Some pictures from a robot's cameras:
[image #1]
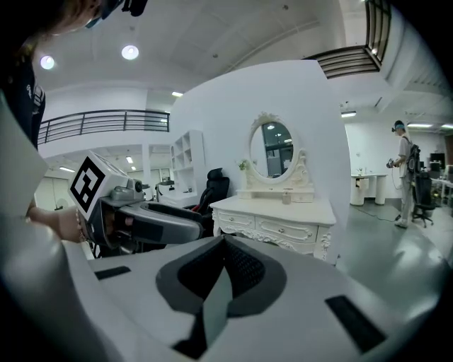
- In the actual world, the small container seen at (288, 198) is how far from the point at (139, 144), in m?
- Approximately 3.91 metres
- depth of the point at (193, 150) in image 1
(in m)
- Approximately 1.71 metres
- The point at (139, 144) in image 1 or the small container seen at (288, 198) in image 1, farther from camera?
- The point at (139, 144) in image 1
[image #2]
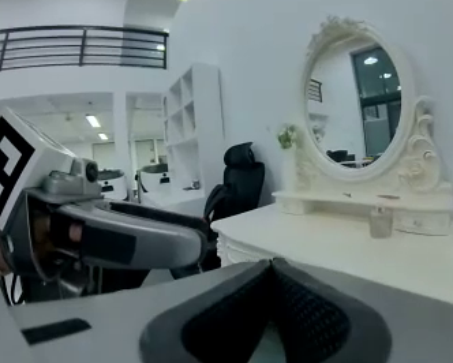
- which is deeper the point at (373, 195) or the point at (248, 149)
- The point at (248, 149)
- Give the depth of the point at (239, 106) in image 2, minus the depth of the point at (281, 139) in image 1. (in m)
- 0.60 metres
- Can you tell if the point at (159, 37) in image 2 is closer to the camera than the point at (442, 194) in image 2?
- No
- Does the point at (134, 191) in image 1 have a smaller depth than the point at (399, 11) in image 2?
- Yes
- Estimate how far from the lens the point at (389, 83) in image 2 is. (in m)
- Approximately 0.54 metres
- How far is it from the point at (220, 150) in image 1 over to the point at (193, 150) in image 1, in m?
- Approximately 0.48 metres
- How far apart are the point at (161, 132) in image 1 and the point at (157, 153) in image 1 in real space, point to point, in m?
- Approximately 1.05 metres
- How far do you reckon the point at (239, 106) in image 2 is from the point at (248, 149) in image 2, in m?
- Approximately 0.40 metres
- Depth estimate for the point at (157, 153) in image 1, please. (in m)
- Approximately 3.82 metres
